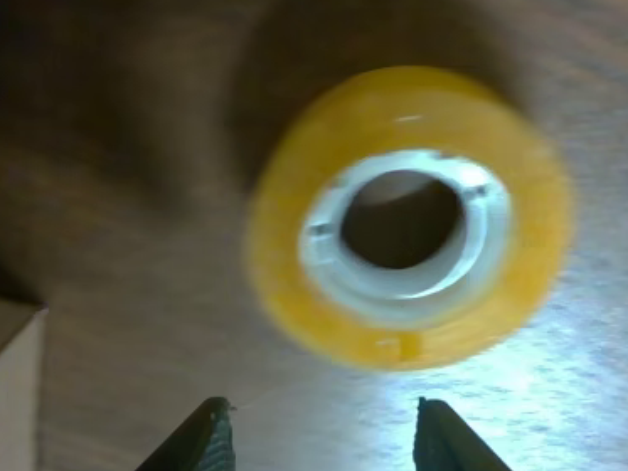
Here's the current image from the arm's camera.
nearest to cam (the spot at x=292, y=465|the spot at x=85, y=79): spot at x=85, y=79
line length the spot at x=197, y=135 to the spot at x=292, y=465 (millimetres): 92
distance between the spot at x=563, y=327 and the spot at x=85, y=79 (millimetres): 114
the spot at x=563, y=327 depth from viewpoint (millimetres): 123
